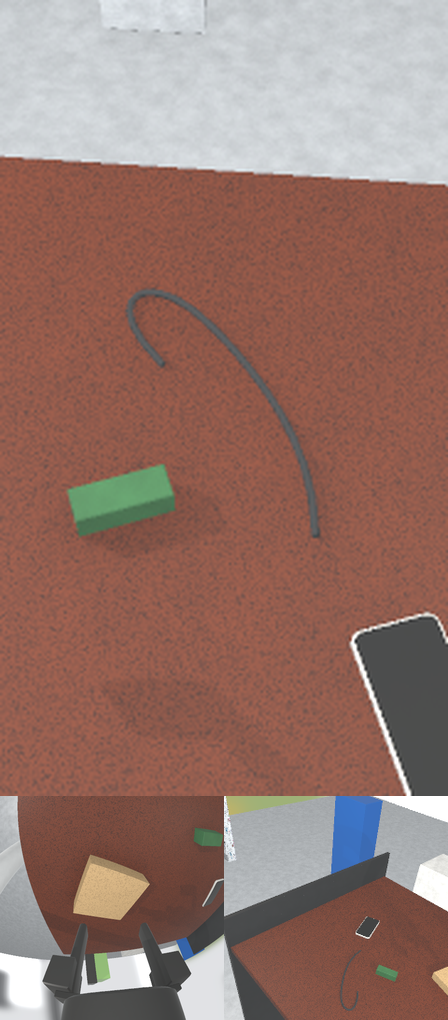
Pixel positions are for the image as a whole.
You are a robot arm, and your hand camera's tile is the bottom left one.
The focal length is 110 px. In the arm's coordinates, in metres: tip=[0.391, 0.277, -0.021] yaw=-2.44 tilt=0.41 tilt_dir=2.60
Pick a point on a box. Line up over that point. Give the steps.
Box: pixel (108, 889)
Going straight down, the gripper lands at: (105, 890)
Error right in the picture ≈ 0.004 m
Error up in the picture ≈ 0.000 m
Picture right, in the arm's axes = (cos(yaw), sin(yaw)) = (cos(-2.44), sin(-2.44)) = (-0.764, -0.645)
Picture up, in the arm's axes = (-sin(yaw), cos(yaw)) = (0.645, -0.764)
Move = error right × picture right + error up × picture up = 0.004 × (-0.764, -0.645) + 0.000 × (0.645, -0.764) = (-0.003, -0.003) m
New position = tip + move = (0.391, 0.277) + (-0.003, -0.003) = (0.388, 0.274) m
Length of the move = √((-0.003)² + (-0.003)²) = 0.004 m
Lined up already (within 0.02 m)? 0.004 < 0.02, so yes
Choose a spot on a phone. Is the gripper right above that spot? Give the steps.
Phone: pixel (213, 892)
Going straight down, the gripper lands at: (105, 890)
Error right in the picture ≈ 0.430 m
Error up in the picture ≈ -0.055 m
Picture right, in the arm's axes = (cos(yaw), sin(yaw)) = (cos(-2.44), sin(-2.44)) = (-0.764, -0.645)
Picture up, in the arm's axes = (-sin(yaw), cos(yaw)) = (0.645, -0.764)
Move = error right × picture right + error up × picture up = 0.430 × (-0.764, -0.645) + (-0.055) × (0.645, -0.764) = (-0.364, -0.235) m
New position = tip + move = (0.391, 0.277) + (-0.364, -0.235) = (0.027, 0.042) m
Length of the move = √((-0.364)² + (-0.235)²) = 0.433 m
Lined up (within 0.02 m)? 0.433 ≥ 0.02, so no
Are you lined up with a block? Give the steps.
Block: pixel (206, 838)
Going straight down, the gripper lands at: (105, 890)
Error right in the picture ≈ 0.194 m
Error up in the picture ≈ 0.116 m
Picture right, in the arm's axes = (cos(yaw), sin(yaw)) = (cos(-2.44), sin(-2.44)) = (-0.764, -0.645)
Picture up, in the arm's axes = (-sin(yaw), cos(yaw)) = (0.645, -0.764)
Move = error right × picture right + error up × picture up = 0.194 × (-0.764, -0.645) + 0.116 × (0.645, -0.764) = (-0.073, -0.214) m
New position = tip + move = (0.391, 0.277) + (-0.073, -0.214) = (0.318, 0.063) m
Length of the move = √((-0.073)² + (-0.214)²) = 0.226 m
Lined up (within 0.02 m)? 0.226 ≥ 0.02, so no
